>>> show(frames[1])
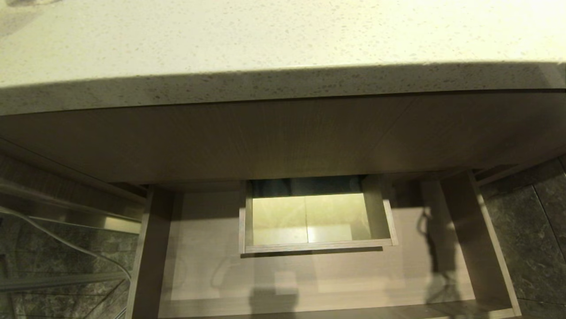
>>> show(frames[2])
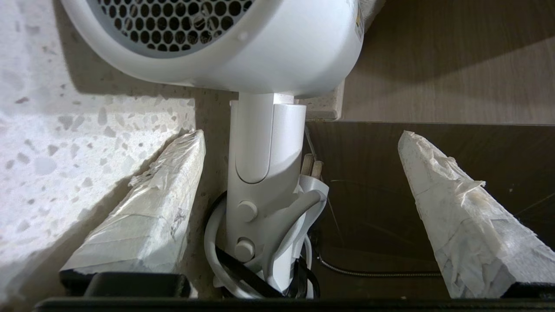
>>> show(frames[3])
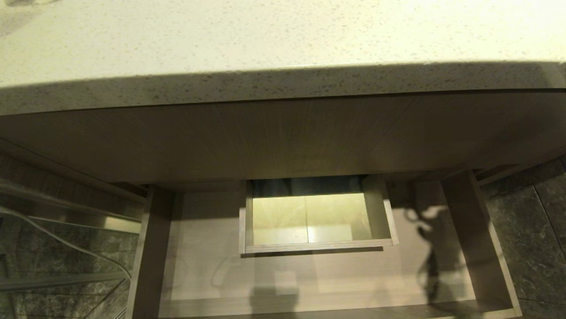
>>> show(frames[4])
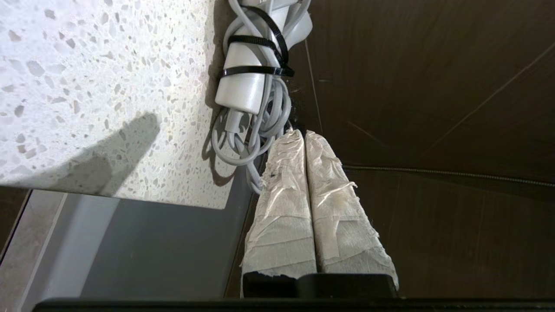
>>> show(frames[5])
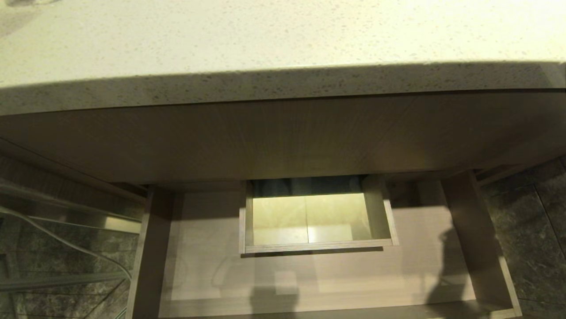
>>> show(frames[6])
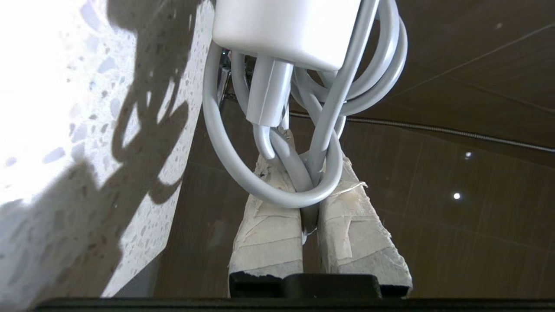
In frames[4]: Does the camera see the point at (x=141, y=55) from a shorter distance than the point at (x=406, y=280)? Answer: Yes.
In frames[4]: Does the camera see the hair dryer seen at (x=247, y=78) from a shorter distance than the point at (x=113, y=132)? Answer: No.
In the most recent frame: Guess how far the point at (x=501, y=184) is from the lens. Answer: Somewhere near 1042mm.
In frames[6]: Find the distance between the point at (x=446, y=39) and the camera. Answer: That's 372mm.
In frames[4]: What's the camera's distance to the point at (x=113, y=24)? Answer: Approximately 129mm.
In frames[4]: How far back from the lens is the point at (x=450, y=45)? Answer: Looks like 364mm.
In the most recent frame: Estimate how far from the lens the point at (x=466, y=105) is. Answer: Maybe 594mm.
